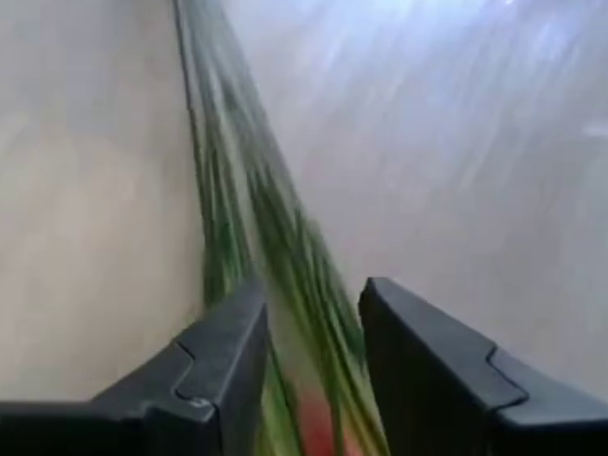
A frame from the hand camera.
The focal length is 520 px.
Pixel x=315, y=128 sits 19 centimetres from the camera.
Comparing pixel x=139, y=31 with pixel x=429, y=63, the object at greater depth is pixel x=429, y=63.
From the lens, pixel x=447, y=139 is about 21 centimetres away.
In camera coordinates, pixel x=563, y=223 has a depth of 22 centimetres.
